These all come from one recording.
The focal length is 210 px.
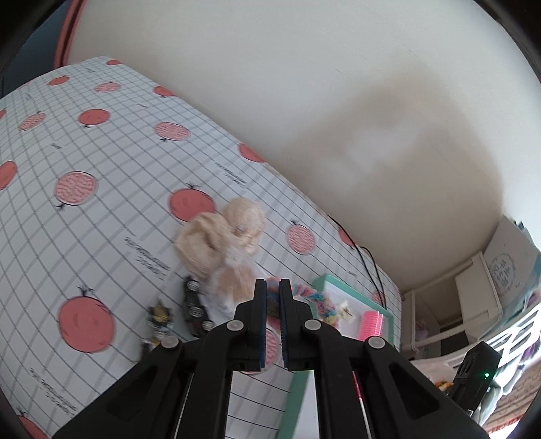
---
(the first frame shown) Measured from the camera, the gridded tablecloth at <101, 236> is 19 centimeters away.
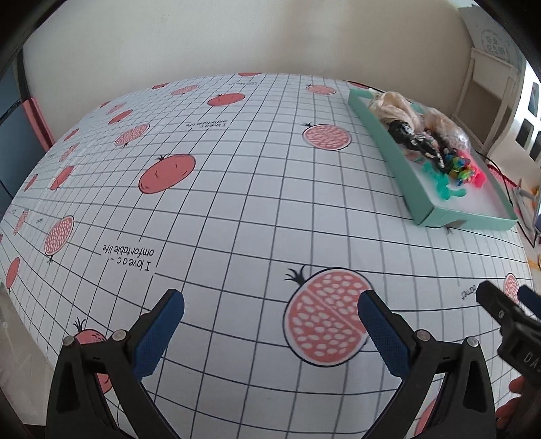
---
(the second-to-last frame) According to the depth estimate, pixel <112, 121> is 26 centimeters from the camera.
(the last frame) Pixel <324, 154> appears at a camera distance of 22 centimeters.
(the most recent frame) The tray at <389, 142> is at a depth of 19 centimeters.
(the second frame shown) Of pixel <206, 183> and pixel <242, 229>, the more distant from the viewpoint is pixel <206, 183>.
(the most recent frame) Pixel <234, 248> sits 15 centimeters from the camera.
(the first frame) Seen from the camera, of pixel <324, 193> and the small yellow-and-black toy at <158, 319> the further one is pixel <324, 193>.
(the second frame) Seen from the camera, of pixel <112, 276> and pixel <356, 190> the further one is pixel <356, 190>.
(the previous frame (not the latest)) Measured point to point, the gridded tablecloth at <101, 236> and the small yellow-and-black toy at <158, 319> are 12 centimeters apart.
